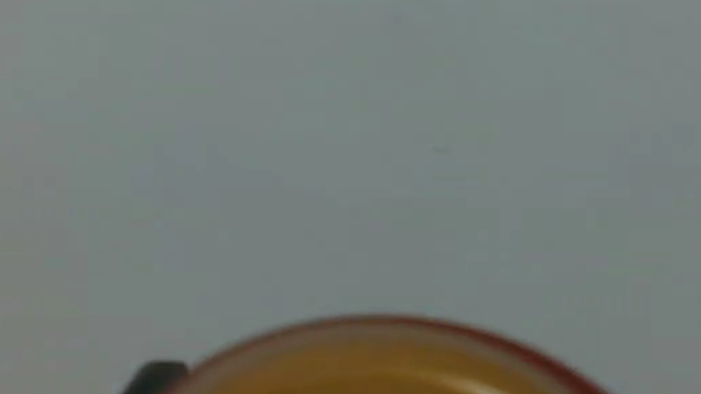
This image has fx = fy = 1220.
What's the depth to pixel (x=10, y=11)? 35.6 centimetres.
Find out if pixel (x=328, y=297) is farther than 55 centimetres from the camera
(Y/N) N.
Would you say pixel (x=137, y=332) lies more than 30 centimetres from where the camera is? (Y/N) Y.
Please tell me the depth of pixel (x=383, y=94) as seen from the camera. 37.3 centimetres.
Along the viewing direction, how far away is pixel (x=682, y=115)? 38.2 centimetres.
